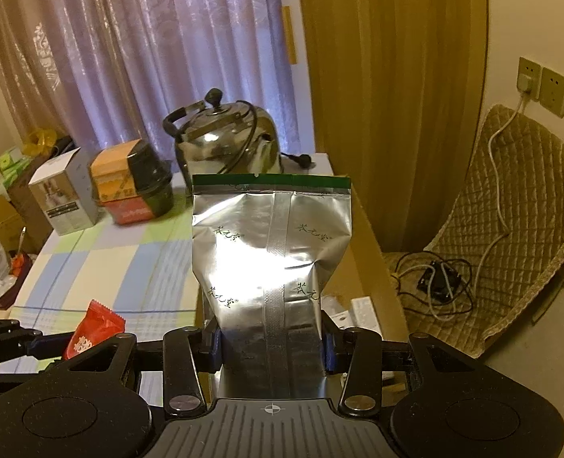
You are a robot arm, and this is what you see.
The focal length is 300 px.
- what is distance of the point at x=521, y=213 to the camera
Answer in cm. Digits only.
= 50
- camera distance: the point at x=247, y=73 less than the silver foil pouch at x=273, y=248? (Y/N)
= N
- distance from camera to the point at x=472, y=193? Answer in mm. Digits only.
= 694
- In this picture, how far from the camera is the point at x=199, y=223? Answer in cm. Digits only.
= 13
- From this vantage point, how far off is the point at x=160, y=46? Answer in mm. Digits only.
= 1218
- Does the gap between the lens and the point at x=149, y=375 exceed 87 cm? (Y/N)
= N
